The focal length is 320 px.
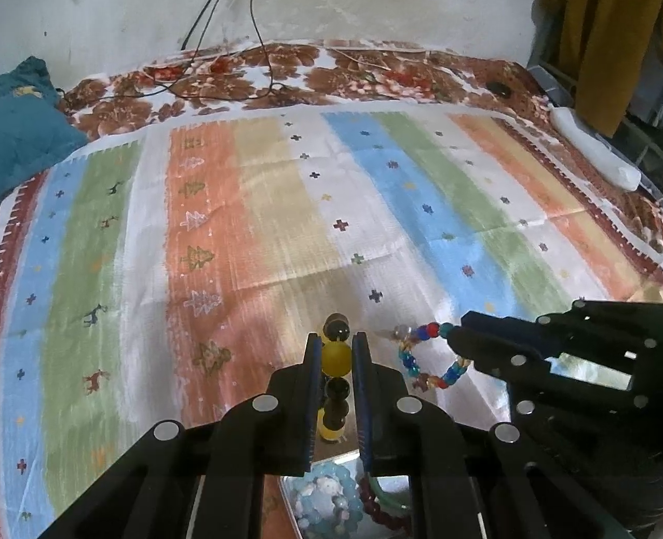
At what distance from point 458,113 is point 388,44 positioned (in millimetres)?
371

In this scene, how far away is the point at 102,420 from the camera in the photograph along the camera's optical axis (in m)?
0.229

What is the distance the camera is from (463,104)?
2.599ft

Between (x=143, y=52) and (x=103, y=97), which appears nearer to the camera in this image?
(x=103, y=97)

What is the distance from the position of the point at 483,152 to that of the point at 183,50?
854mm

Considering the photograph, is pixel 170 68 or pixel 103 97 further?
pixel 170 68

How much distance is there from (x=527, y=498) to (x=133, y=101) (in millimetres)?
885

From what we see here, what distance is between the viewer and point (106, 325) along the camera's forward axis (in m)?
0.291

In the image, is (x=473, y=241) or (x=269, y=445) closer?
(x=269, y=445)

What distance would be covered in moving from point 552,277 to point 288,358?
40.9 cm

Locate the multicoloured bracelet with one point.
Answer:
(427, 358)

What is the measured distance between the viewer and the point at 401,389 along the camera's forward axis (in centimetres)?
8.8

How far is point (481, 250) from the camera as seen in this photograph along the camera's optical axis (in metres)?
0.428

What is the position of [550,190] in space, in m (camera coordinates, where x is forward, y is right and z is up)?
(0.583, 0.495, 0.179)

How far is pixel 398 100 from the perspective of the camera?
73.1 cm

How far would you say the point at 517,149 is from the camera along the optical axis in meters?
0.678

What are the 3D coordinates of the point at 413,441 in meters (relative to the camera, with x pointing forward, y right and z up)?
(0.068, 0.020, -0.042)

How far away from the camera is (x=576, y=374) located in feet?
1.014
